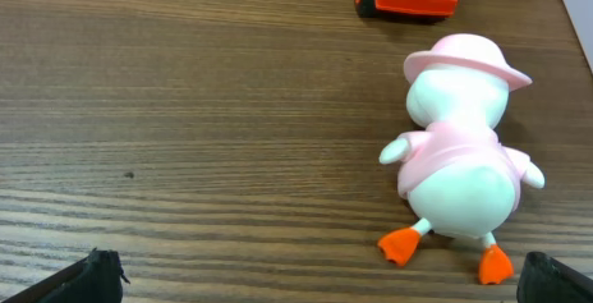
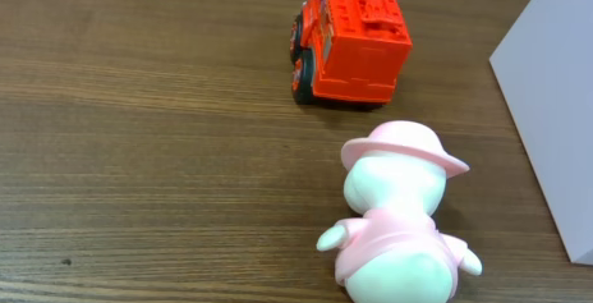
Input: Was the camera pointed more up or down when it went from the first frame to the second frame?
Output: up
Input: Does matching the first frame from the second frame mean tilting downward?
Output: yes
